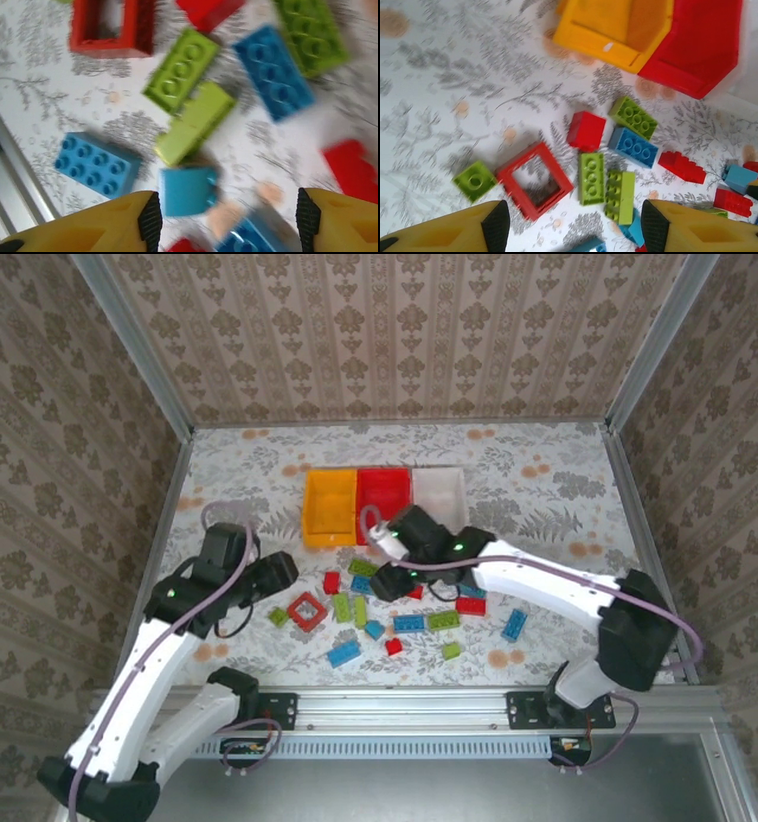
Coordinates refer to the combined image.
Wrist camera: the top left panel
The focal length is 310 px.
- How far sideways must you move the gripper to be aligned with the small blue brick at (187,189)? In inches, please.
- Left: 1.0 inches
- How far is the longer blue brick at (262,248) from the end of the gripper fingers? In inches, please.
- 4.9 inches
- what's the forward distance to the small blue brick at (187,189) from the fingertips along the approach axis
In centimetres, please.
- 9.0 centimetres
